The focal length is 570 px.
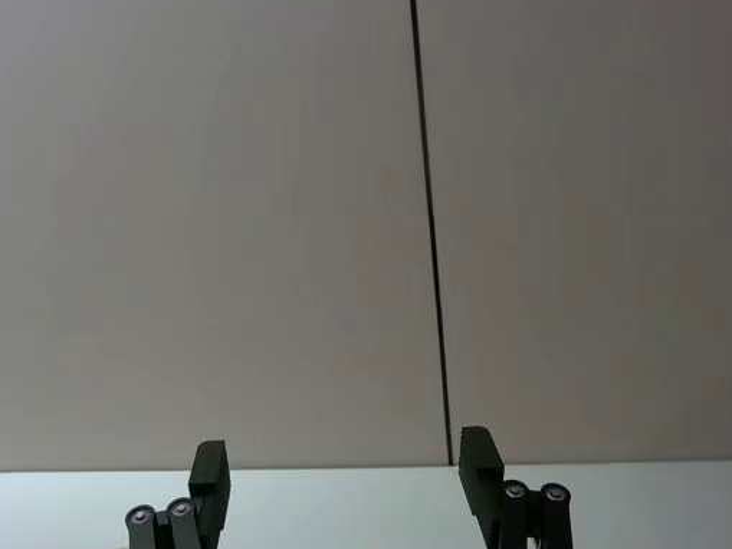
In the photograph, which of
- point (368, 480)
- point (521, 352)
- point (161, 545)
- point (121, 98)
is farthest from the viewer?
point (368, 480)

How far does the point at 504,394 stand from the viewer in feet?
1.582

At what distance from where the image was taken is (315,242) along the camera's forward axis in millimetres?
453

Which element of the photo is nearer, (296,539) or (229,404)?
(296,539)

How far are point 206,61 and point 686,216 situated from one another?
360mm

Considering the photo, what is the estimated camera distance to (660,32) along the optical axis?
366 millimetres

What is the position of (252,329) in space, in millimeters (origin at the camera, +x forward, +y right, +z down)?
(488, -99, 48)

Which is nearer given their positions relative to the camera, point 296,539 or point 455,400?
point 296,539

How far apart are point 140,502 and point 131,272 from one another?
0.215 m

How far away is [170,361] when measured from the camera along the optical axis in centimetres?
50.9

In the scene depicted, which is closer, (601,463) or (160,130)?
(160,130)

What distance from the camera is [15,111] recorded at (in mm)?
437

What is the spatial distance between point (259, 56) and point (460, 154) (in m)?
0.161

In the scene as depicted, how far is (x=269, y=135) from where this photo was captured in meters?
0.426

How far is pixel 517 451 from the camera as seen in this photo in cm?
50.2

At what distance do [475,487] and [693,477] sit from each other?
1.315ft

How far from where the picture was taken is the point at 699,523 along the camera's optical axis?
0.428 m

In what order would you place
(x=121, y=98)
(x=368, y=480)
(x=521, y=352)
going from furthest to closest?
(x=368, y=480), (x=521, y=352), (x=121, y=98)

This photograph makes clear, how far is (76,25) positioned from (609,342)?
473 mm

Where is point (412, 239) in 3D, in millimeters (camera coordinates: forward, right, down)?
(443, 35, -27)

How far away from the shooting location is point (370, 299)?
1.526 ft

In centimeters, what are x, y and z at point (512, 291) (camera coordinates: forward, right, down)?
(44.8, 11.3, 1.3)

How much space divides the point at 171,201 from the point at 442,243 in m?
0.219
